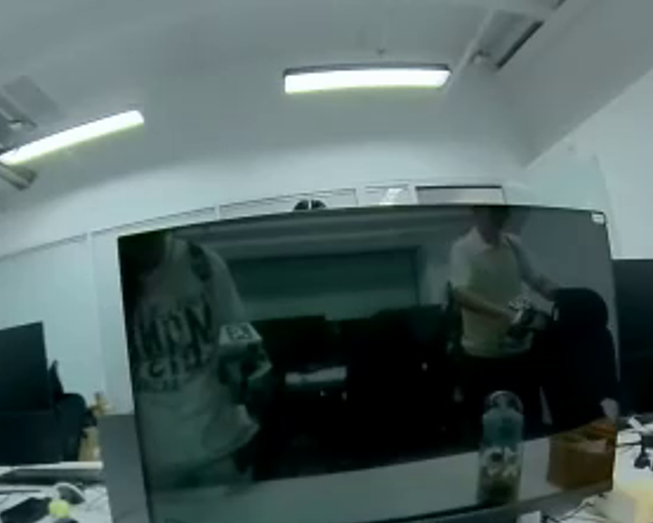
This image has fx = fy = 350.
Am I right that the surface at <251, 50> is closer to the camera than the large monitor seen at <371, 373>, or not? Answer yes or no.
no
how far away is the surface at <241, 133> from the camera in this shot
337.5 cm
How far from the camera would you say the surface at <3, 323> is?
260.2 cm
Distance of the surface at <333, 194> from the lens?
336.1 cm
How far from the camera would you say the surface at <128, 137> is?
322.2 cm
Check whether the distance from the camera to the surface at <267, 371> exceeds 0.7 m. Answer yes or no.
no
